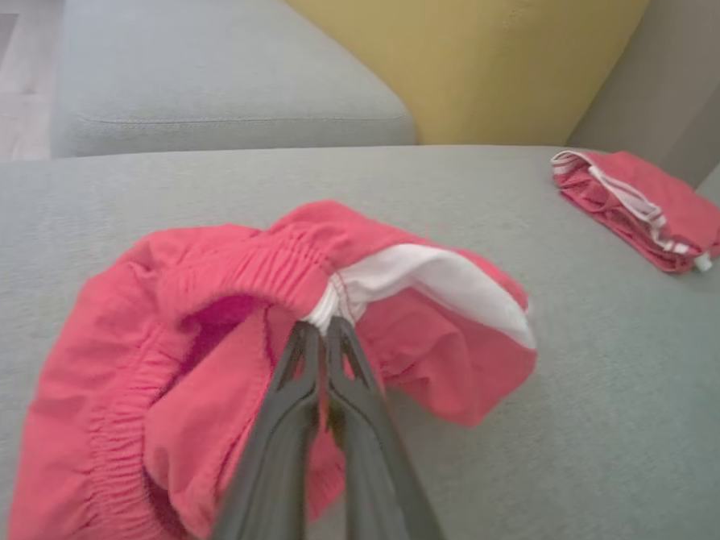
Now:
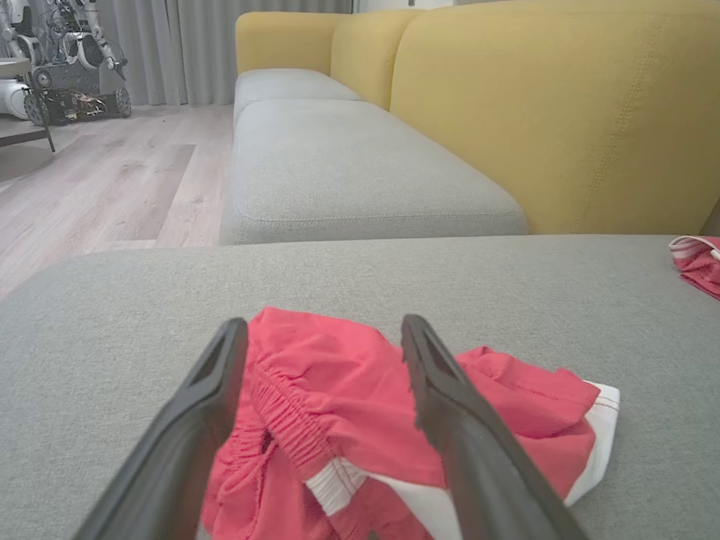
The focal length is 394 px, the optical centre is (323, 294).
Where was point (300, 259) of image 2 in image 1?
[154, 178]
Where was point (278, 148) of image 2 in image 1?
[121, 22]
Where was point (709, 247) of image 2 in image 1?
[586, 162]
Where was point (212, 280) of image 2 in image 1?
[25, 215]
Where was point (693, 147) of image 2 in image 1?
[573, 54]
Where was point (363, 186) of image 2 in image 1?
[235, 79]
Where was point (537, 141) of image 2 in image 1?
[427, 35]
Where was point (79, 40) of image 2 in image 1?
out of view
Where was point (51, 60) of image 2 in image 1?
out of view
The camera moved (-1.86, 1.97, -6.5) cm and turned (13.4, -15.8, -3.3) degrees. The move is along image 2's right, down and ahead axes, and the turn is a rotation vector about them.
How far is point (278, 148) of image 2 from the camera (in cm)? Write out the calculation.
In image 1: (121, 22)
Lens distortion: too large to triangulate
Depth ≈ 89.1 cm
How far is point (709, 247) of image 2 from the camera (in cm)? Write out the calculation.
In image 1: (586, 162)
Lens distortion: too large to triangulate
Depth ≈ 42.0 cm
